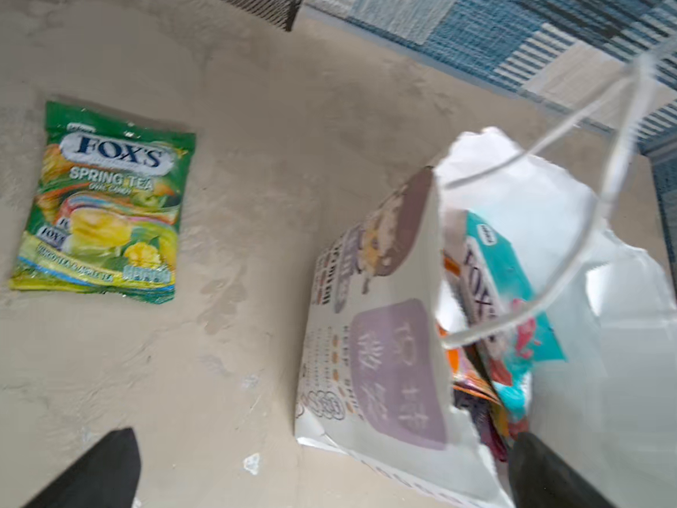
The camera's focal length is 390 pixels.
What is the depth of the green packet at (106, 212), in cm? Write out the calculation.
Actual size ≈ 16.3 cm
Opposite edges: (91, 292), (125, 122)
Size in pixels = √((125 - 91)² + (292 - 122)²) = 173 px
Distance from the camera = focal length · actual size / size in pixels = 390 · 16.3 / 173 = 36.7 cm
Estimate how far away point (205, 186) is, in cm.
42.7
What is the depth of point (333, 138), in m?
0.51
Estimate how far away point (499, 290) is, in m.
0.28
